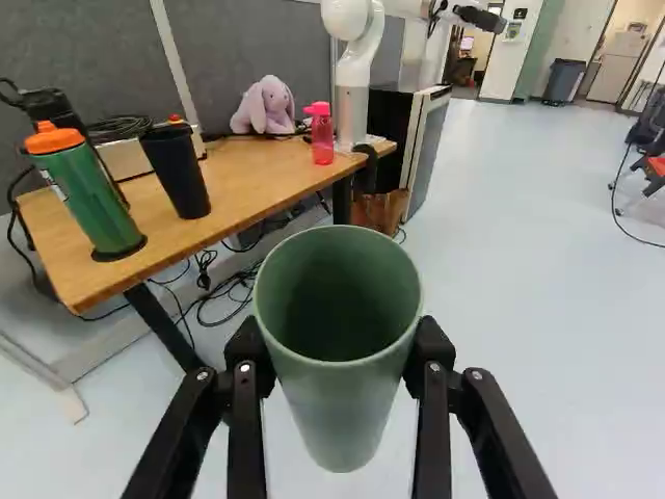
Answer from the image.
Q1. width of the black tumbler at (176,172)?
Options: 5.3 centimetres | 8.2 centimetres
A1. 8.2 centimetres

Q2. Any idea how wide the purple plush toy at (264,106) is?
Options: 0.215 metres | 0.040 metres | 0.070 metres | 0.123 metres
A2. 0.215 metres

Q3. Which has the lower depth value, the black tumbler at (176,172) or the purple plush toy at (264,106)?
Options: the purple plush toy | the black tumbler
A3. the black tumbler

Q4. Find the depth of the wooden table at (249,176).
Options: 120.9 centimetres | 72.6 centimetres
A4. 72.6 centimetres

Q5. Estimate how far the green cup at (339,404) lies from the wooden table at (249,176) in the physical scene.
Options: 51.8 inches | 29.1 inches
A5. 29.1 inches

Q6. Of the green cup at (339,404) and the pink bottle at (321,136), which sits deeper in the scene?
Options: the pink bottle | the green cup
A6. the pink bottle

